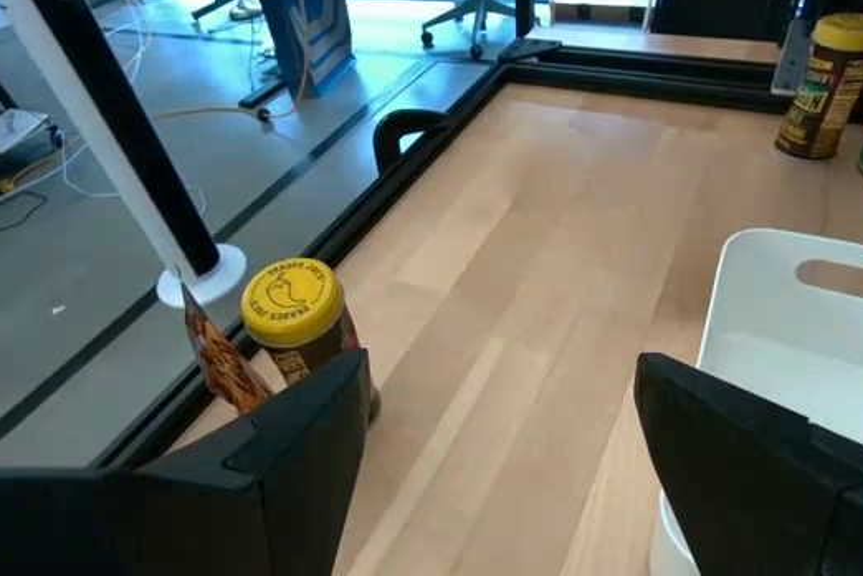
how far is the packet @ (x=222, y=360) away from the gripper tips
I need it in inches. ~7.0 inches.
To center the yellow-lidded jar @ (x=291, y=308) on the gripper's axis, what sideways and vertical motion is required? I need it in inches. Left by 3.2 inches, down by 1.7 inches.
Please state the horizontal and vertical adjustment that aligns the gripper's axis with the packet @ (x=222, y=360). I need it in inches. Left by 4.4 inches, down by 2.4 inches.
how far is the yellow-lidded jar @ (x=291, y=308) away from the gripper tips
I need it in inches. ~6.5 inches.
